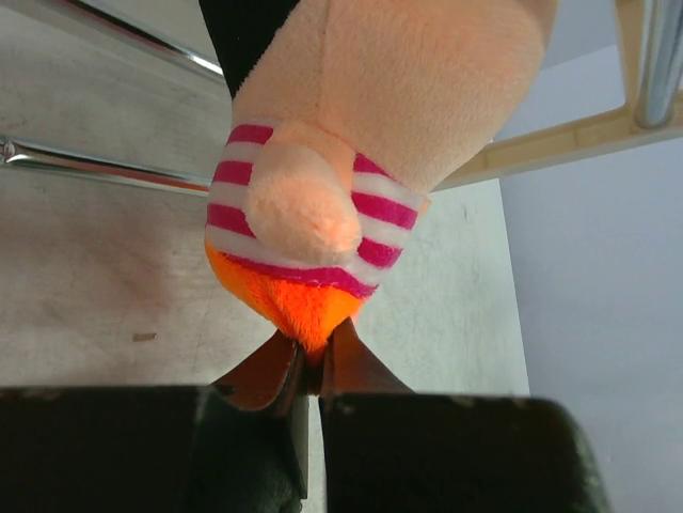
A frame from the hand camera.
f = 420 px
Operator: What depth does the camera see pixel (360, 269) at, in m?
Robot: About 0.110 metres
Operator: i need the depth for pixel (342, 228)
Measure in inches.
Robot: About 3.8 inches
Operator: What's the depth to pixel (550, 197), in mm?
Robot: About 789 millimetres
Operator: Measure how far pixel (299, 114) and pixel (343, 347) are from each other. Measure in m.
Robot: About 0.058 metres
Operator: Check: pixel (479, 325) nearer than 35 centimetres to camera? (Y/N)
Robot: N
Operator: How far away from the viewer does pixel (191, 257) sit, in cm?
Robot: About 20.3 centimetres
